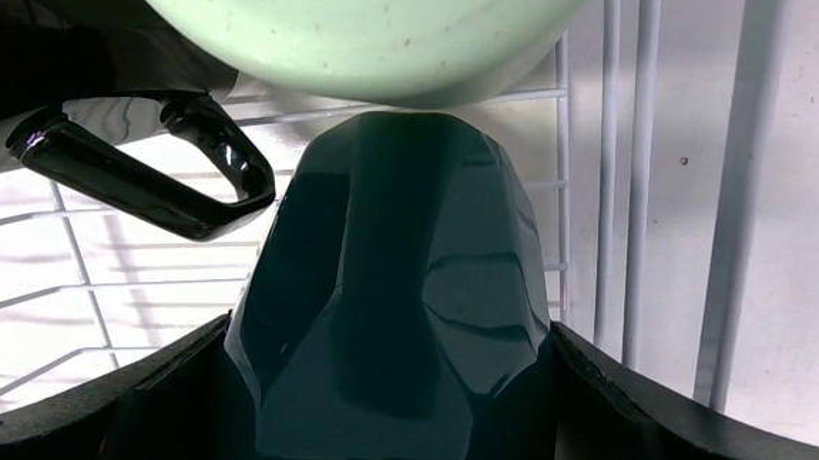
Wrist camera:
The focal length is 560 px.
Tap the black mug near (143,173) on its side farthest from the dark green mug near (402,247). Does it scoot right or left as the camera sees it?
right

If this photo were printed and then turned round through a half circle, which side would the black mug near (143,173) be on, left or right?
right

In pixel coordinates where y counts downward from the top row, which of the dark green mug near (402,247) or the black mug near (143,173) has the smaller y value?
the black mug

